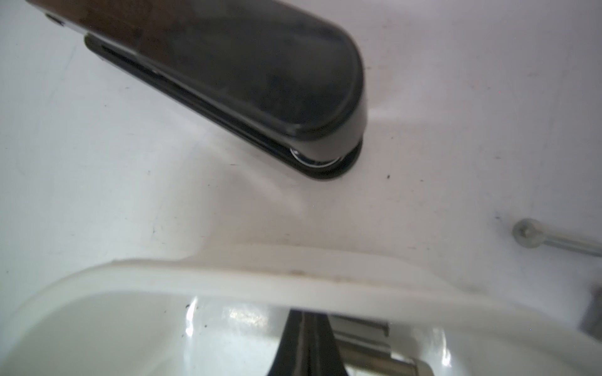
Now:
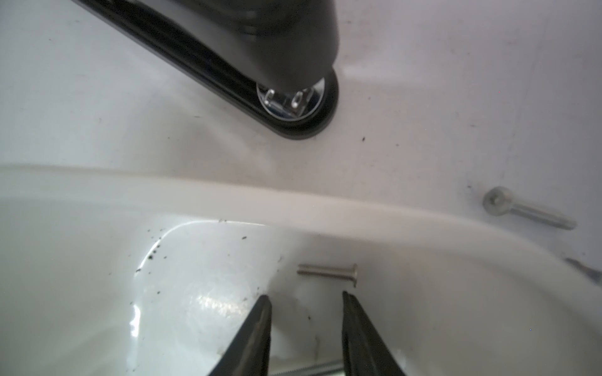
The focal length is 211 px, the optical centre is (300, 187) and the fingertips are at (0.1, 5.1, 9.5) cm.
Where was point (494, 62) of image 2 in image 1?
[516, 94]
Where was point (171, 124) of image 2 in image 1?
[210, 172]
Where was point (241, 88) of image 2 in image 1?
[273, 140]
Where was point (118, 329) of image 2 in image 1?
[174, 357]
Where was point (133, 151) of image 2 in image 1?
[178, 199]
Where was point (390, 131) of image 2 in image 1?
[414, 168]
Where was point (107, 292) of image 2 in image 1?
[163, 327]
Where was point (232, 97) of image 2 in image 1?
[266, 149]
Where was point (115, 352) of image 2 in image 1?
out of view
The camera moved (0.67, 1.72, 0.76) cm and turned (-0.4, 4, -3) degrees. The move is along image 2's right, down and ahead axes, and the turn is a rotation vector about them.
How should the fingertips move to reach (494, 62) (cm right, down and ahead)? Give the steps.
Same point in image 1: (516, 94)
Lens distortion: small
Without the rotation = (516, 94) rotated by (0.4, -4, 3) degrees = (493, 109)
Parallax in y = 109 - 62 = 47 px
Pixels from centre = 109 - 187 = -78 px
Depth = (focal length * move down - pixels from centre * move ahead) / parallax = (211 * 1.72 - (-78) * 0.76) / 47 = (362.92 - (-59.28)) / 47 = 422.2 / 47 = 9.0 cm
Right of the camera ≈ 8.3 cm
Down from the camera ≈ -5.0 cm
Offset = (right, down, depth) - fingertips = (8.3, -5.0, 9.0) - (0.1, 5.1, 9.5) = (8.2, -10.1, -0.5) cm
Would the fingertips close on that exact spot? no
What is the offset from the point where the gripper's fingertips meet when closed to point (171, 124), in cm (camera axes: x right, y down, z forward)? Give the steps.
Same point in image 1: (210, 172)
Lens distortion: small
Without the rotation = (210, 172) rotated by (0.4, -4, 3) degrees = (193, 165)
Parallax in y = 165 - 124 = 41 px
Pixels from centre = 165 - 187 = -22 px
Depth = (focal length * move down - pixels from centre * move ahead) / parallax = (211 * 1.72 - (-22) * 0.76) / 41 = (362.92 - (-16.72)) / 41 = 379.64 / 41 = 9.3 cm
Right of the camera ≈ -5.7 cm
Down from the camera ≈ -2.6 cm
Offset = (right, down, depth) - fingertips = (-5.7, -2.6, 9.3) - (0.1, 5.1, 9.5) = (-5.8, -7.7, -0.2) cm
Would the fingertips close on that exact spot? no
